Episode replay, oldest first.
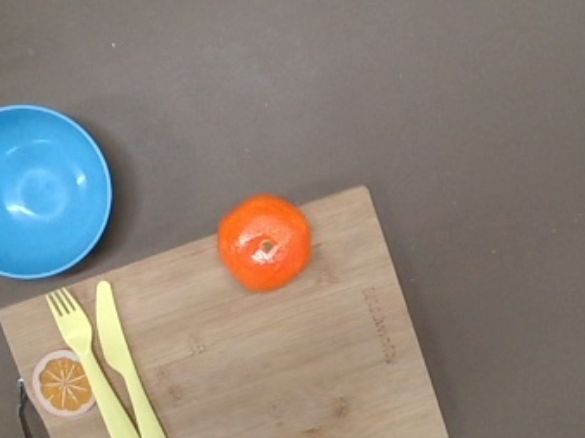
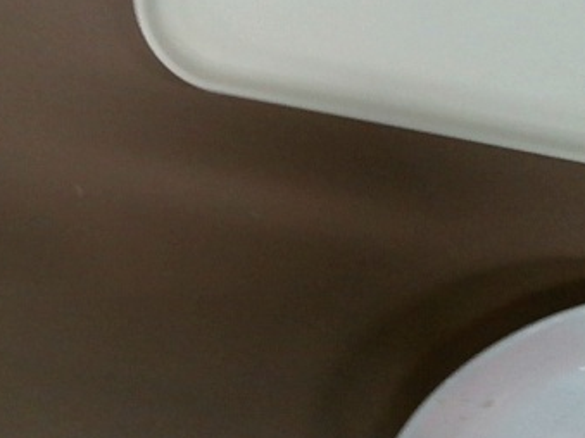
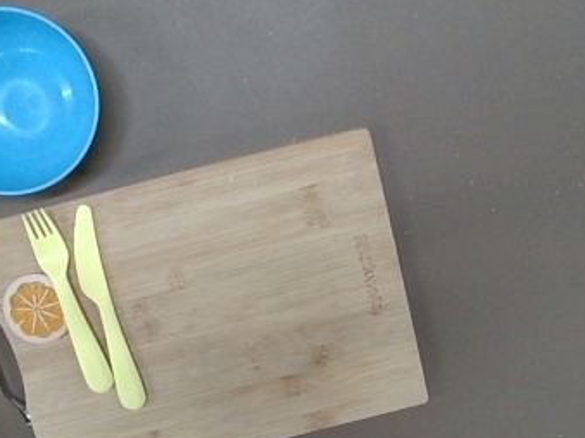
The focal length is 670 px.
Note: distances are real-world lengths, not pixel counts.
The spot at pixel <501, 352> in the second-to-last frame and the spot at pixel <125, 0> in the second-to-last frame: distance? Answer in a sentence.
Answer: A straight line from the spot at pixel <501, 352> in the second-to-last frame to the spot at pixel <125, 0> in the second-to-last frame would be 20.1 cm long.
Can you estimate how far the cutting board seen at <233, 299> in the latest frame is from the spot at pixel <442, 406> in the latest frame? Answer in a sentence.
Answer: Going straight from the spot at pixel <442, 406> in the latest frame to the cutting board seen at <233, 299> in the latest frame covers 20.5 cm.
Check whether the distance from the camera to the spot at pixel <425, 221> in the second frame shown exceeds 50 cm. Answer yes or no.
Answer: no
